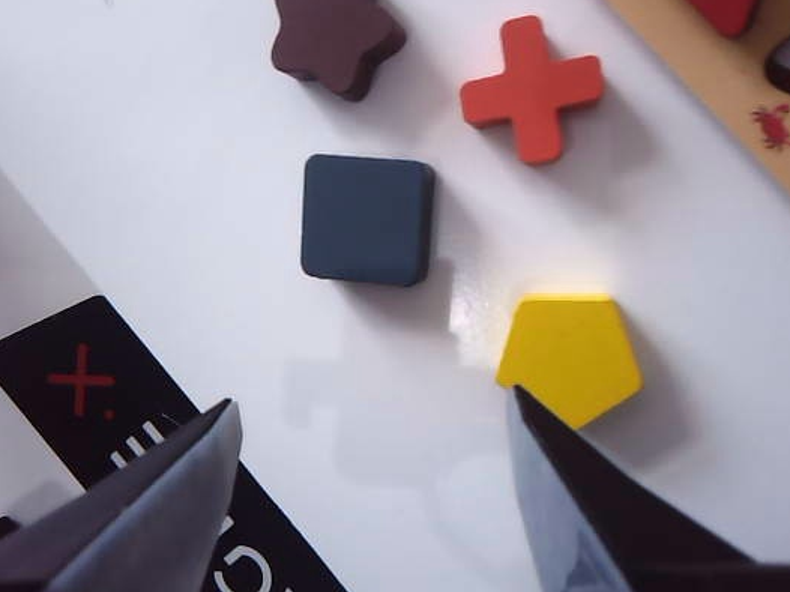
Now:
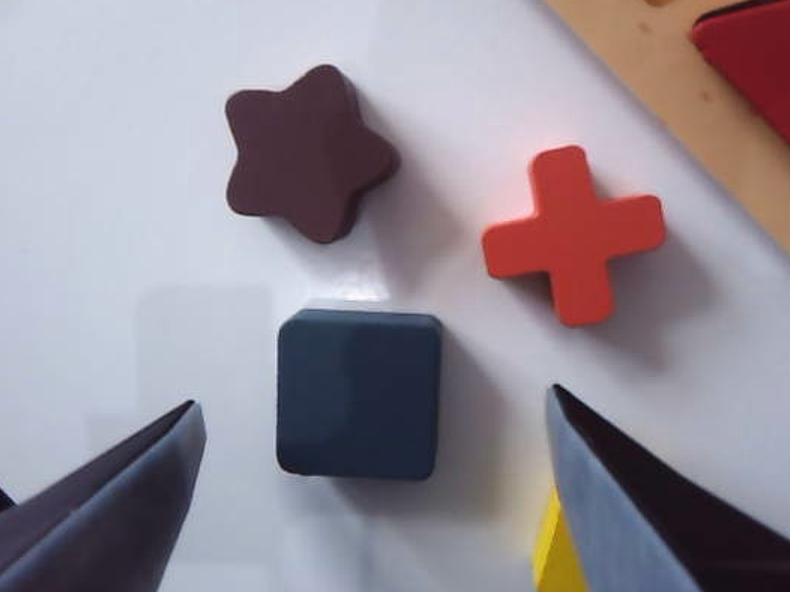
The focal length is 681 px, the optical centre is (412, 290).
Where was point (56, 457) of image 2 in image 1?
[146, 271]
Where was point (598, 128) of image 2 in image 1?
[560, 6]
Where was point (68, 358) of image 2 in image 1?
[157, 194]
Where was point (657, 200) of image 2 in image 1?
[596, 59]
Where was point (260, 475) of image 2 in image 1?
[293, 293]
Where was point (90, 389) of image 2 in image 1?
[172, 219]
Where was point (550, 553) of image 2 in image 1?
[505, 352]
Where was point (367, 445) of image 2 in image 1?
[366, 257]
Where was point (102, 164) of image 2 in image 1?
[188, 42]
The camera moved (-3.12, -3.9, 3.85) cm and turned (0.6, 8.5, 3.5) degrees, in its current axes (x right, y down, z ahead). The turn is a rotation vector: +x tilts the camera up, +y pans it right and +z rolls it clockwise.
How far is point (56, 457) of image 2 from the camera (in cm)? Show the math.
Same point in image 1: (146, 271)
Lens distortion: small
With the camera's turn undone = (146, 271) rotated by (-0.6, -8.5, -3.5) degrees = (21, 298)
Disparity in y = 298 - 457 = -159 px
Pixels from centre = 298 - 290 = 8 px
Depth = (focal length * move down - pixels from centre * move ahead) / disparity = (681 * (-3.9) - 8 * 3.85) / (-159) = (-2655.9 - 30.8) / (-159) = -2686.7 / (-159) = 16.9 cm
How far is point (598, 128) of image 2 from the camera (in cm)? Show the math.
Same point in image 1: (560, 6)
Lens distortion: small
With the camera's turn undone = (560, 6) rotated by (-0.6, -8.5, -3.5) degrees = (440, 14)
Disparity in x = 440 - 598 = -158 px
Pixels from centre = 440 - 412 = 28 px
Depth = (focal length * move right - pixels from centre * move ahead) / disparity = (681 * (-3.12) - 28 * 3.85) / (-158) = (-2124.72 - 107.8) / (-158) = -2232.52 / (-158) = 14.1 cm
